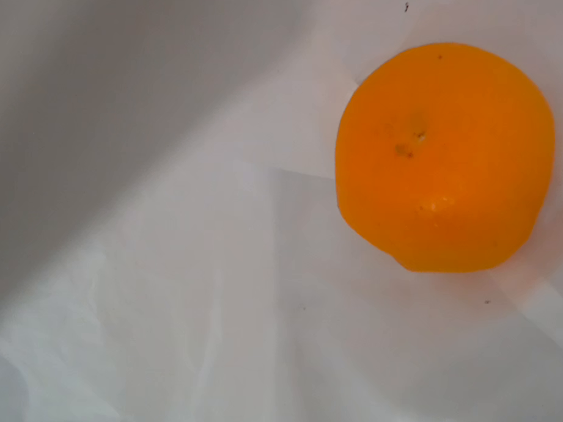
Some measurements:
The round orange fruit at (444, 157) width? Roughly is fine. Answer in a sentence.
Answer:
I'd estimate 7 cm.
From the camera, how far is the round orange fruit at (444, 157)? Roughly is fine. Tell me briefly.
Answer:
Approximately 12 cm.
